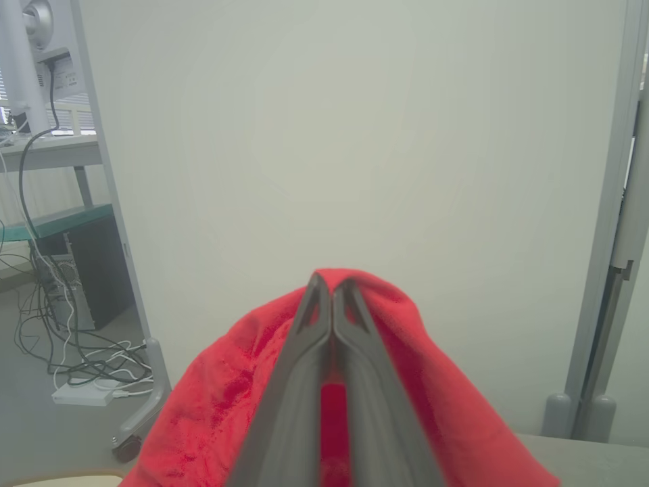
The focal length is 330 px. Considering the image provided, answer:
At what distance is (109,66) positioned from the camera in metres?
0.670

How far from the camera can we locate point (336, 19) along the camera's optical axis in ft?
1.722

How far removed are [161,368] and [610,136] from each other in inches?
41.67

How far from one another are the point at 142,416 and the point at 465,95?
0.963 metres

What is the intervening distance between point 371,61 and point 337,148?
0.472 ft

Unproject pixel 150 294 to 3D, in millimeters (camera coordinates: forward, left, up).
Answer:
(806, 418, -124)

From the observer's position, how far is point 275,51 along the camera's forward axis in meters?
0.566

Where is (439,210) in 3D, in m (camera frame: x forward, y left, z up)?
(0.562, -0.197, 0.057)

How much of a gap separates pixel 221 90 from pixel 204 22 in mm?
113

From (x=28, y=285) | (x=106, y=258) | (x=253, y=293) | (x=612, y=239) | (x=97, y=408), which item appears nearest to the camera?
(x=612, y=239)

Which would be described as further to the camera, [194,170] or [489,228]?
[194,170]

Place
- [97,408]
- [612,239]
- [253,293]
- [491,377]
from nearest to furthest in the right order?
[612,239], [491,377], [253,293], [97,408]

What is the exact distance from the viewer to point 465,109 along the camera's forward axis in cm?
51.2

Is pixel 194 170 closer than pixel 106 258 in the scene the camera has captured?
Yes

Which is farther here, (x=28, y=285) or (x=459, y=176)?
(x=28, y=285)

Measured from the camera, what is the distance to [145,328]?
2.752 feet

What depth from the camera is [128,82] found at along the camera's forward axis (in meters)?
0.666

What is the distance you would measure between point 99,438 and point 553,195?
107.6 centimetres

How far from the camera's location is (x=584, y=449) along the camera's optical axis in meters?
0.339

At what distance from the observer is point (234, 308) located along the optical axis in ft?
2.432

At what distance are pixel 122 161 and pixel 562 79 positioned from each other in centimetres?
81.8

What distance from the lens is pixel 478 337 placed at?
0.595 meters

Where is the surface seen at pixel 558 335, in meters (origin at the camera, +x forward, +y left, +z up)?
(0.552, -0.413, -0.161)
